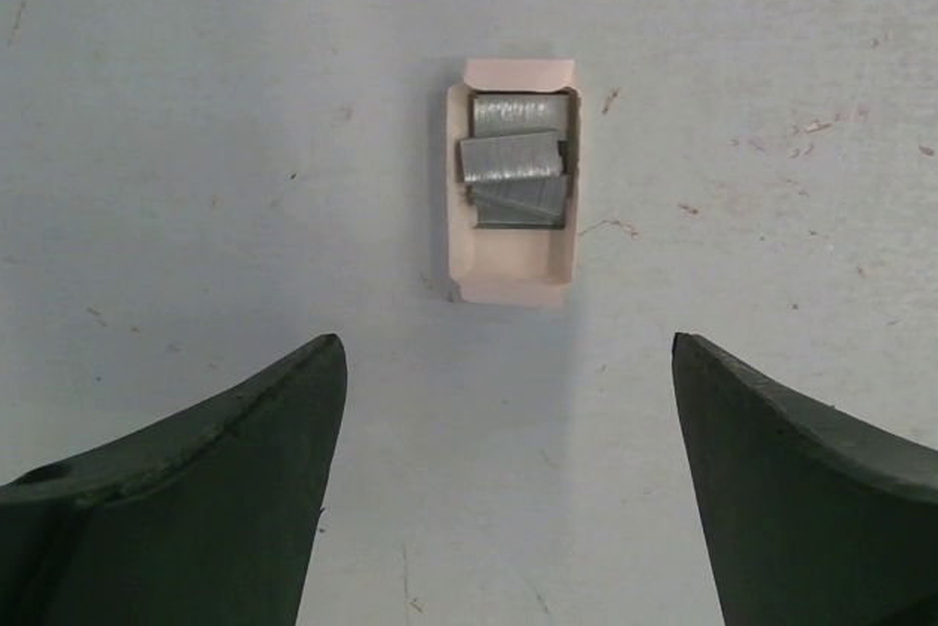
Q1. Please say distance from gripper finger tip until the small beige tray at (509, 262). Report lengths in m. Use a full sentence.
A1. The small beige tray at (509, 262) lies roughly 0.048 meters from the fingertips.

